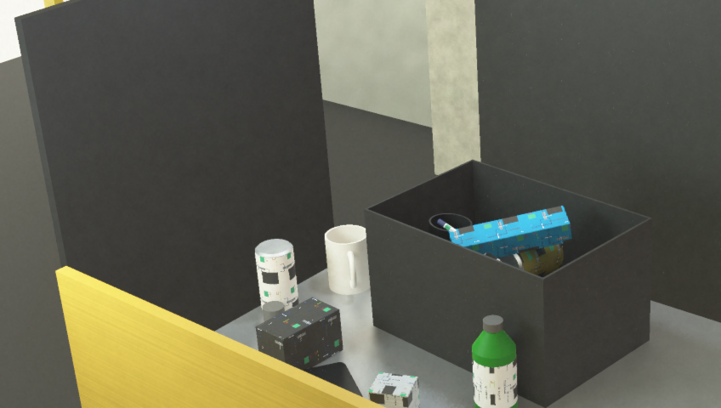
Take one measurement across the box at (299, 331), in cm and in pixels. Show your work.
Real size ≈ 10.1 cm
Edges: (288, 309), (316, 364)
Apparent size = √((316 − 288)² + (364 − 309)²) = 62 px
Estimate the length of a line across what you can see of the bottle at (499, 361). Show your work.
Real size ≈ 6.4 cm
Edges: (473, 362), (516, 361)
Apparent size = √((516 − 473)² + (362 − 361)²) = 43 px
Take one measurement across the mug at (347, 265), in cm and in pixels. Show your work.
Real size ≈ 12.8 cm
Edges: (344, 225), (350, 294)
Apparent size = √((350 − 344)² + (294 − 225)²) = 69 px
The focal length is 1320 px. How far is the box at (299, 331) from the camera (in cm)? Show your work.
Distance from the camera = focal length × real size ÷ apparent size = 1320 × 10.1 ÷ 62 = 215.0 cm
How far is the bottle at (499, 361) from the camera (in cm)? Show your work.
Distance from the camera = focal length × real size ÷ apparent size = 1320 × 6.4 ÷ 43 = 196.5 cm
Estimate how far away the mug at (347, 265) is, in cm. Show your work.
Distance from the camera = focal length × real size ÷ apparent size = 1320 × 12.8 ÷ 69 = 244.9 cm
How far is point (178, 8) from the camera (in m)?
2.334
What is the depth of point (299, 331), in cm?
210.1
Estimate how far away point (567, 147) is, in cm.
259.1
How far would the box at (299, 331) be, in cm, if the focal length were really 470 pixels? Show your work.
Distance from the camera = focal length × real size ÷ apparent size = 470 × 10.1 ÷ 62 = 76.6 cm
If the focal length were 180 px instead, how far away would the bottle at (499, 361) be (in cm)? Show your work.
Distance from the camera = focal length × real size ÷ apparent size = 180 × 6.4 ÷ 43 = 26.8 cm
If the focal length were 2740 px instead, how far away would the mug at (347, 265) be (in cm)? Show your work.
Distance from the camera = focal length × real size ÷ apparent size = 2740 × 12.8 ÷ 69 = 508.3 cm
